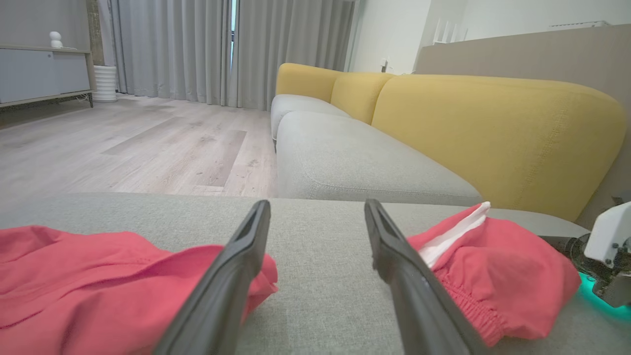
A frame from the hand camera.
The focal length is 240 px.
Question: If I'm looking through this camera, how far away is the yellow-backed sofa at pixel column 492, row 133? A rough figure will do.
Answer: 29 inches

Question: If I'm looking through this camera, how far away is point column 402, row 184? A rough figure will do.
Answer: 25 inches

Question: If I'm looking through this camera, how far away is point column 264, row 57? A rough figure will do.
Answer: 123 inches

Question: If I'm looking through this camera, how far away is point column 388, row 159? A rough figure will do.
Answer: 29 inches

